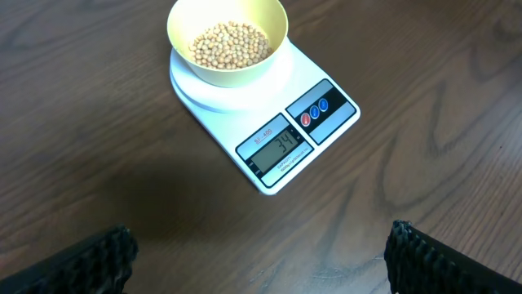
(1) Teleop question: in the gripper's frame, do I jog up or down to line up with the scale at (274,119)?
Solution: For pointing at the scale at (274,119), the required vertical shift in the end effector's frame is down.
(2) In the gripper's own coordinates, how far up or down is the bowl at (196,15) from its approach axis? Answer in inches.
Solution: The gripper's vertical error to the bowl at (196,15), expressed in its own frame, is 3.0 in up.
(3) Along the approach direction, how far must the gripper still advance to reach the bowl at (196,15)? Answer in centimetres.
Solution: That'd be 24.8 cm.
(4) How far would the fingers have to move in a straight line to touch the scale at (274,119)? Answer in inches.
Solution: About 8.0 in.
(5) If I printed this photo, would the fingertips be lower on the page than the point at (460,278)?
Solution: No.
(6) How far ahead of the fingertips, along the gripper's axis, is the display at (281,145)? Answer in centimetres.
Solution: It's 18.2 cm.
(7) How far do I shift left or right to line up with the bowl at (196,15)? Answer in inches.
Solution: Maybe 2.8 in left.
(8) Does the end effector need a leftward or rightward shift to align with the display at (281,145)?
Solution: Going by the photo, right.
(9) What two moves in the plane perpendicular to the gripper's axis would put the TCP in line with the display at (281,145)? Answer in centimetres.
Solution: The gripper should go 2.0 cm right and 5.0 cm down.
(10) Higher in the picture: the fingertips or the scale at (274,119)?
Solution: In the picture, the scale at (274,119) appears higher than the fingertips.
